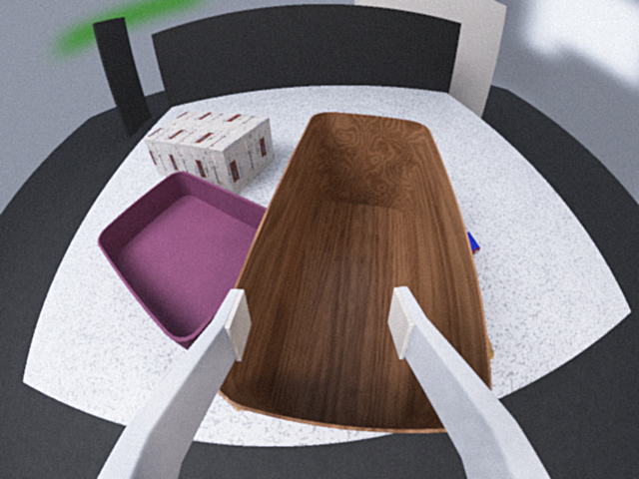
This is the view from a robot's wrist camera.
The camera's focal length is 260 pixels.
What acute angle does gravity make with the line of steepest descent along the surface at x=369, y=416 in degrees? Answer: 90
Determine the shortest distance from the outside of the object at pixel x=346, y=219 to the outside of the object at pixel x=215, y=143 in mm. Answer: 142
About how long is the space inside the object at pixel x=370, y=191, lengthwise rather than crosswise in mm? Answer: 323
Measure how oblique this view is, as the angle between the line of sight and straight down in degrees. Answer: 40
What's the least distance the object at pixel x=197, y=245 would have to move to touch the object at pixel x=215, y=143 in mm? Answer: 25
